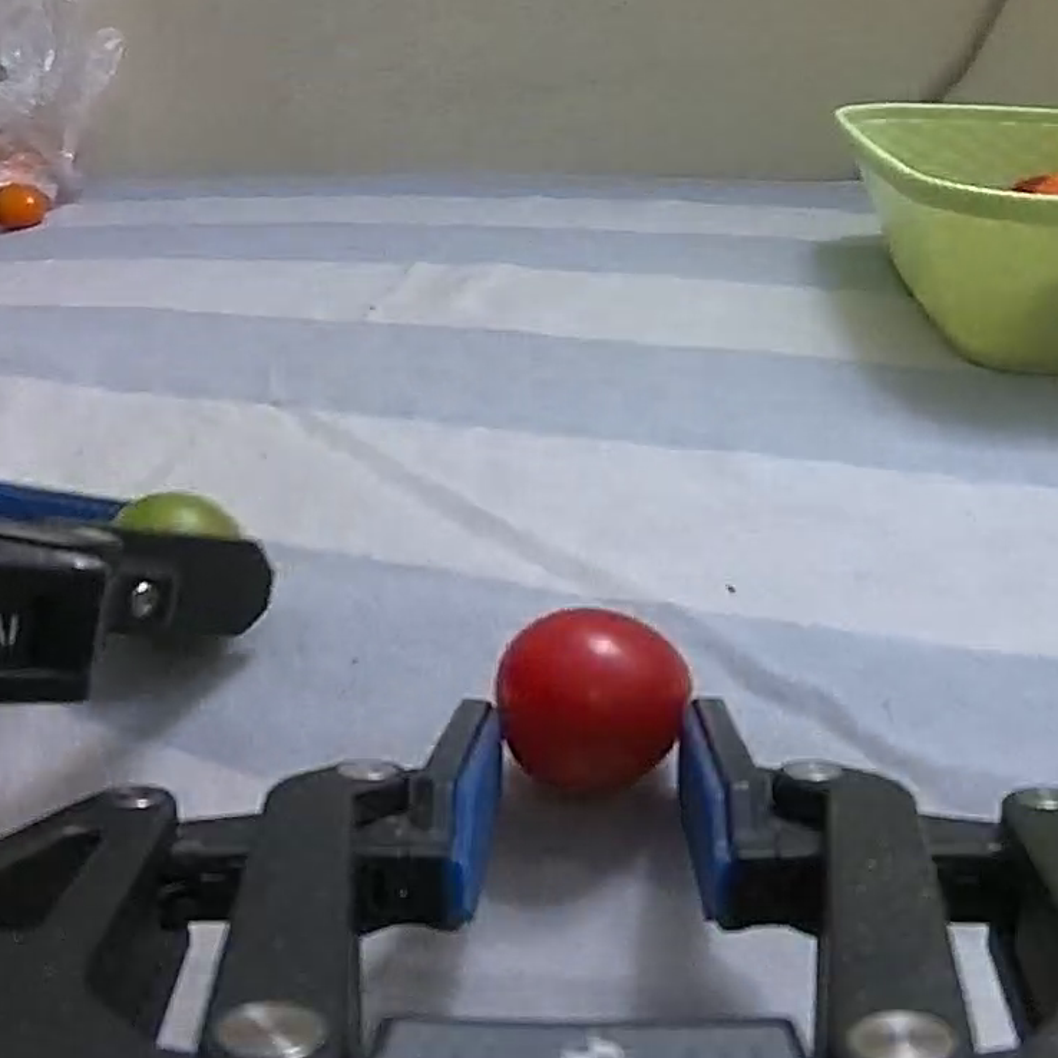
If the red tomato @ (591, 718) and the small orange fruit @ (17, 207) were swept leftward together in the camera's view, which of the red tomato @ (591, 718) or the small orange fruit @ (17, 207) would be at the back, liable to be bumped from behind?
the red tomato
To stop the small orange fruit @ (17, 207) from being pushed sideways into the red tomato @ (591, 718), which side of the small orange fruit @ (17, 207) should a stopper go on, right or left, as the camera sees it?
right
